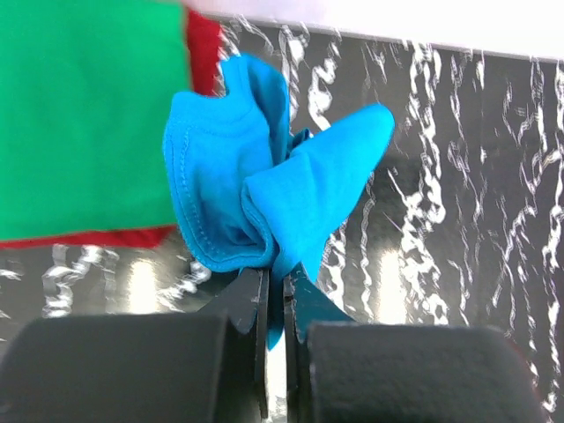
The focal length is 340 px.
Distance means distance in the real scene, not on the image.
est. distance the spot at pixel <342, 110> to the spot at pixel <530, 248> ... 319 millimeters
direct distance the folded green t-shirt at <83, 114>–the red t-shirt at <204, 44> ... 145 millimeters
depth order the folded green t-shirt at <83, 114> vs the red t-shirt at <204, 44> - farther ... The red t-shirt
